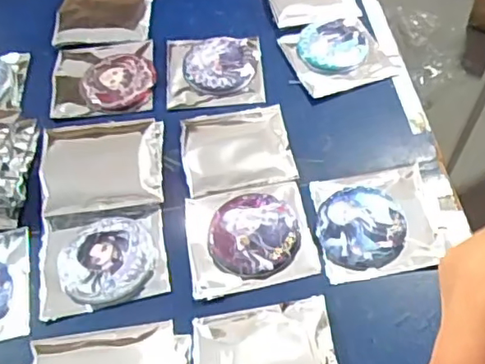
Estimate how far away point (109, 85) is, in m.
0.576
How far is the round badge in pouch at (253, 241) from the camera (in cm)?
47.3
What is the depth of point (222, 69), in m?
0.583
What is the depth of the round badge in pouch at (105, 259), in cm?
46.1
